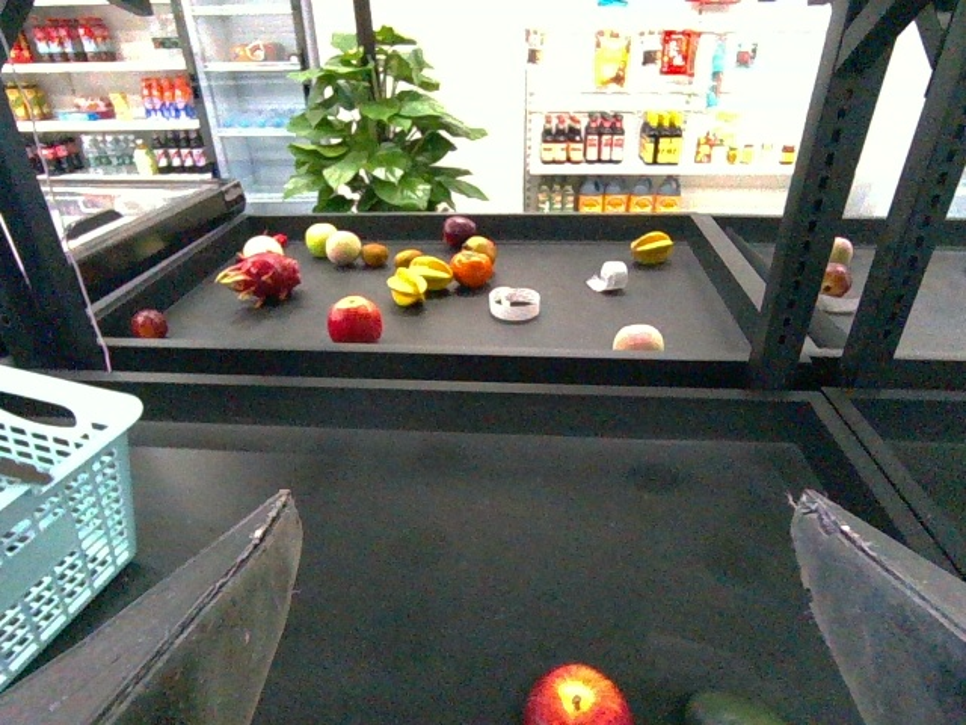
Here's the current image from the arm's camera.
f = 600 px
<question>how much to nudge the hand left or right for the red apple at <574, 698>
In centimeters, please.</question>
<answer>6 centimeters to the right</answer>
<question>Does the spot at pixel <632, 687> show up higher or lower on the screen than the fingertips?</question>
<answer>Lower</answer>
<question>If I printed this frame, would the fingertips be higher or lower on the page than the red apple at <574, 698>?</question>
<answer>Higher</answer>
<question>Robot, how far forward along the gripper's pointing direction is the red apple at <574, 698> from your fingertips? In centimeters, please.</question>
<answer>Approximately 19 centimeters</answer>
